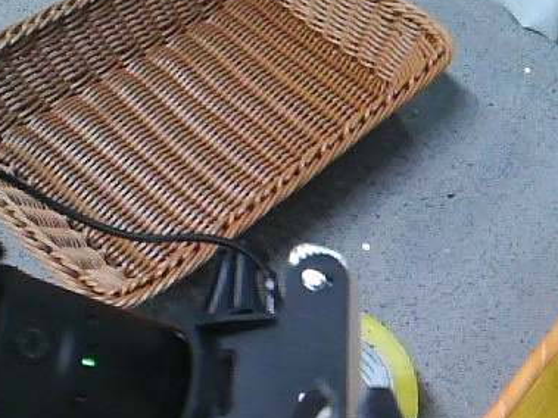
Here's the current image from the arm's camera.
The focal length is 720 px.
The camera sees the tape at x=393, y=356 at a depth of 0.428 metres.
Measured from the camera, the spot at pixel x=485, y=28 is 0.658 metres away.
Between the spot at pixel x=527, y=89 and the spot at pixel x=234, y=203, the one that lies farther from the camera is the spot at pixel x=527, y=89.
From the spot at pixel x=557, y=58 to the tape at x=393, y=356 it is 0.356 metres.
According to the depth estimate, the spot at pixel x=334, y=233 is 0.531 metres from the camera.
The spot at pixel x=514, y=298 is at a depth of 0.501 metres.
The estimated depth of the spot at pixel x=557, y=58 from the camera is 0.638 metres.
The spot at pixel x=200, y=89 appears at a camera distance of 0.593 metres.
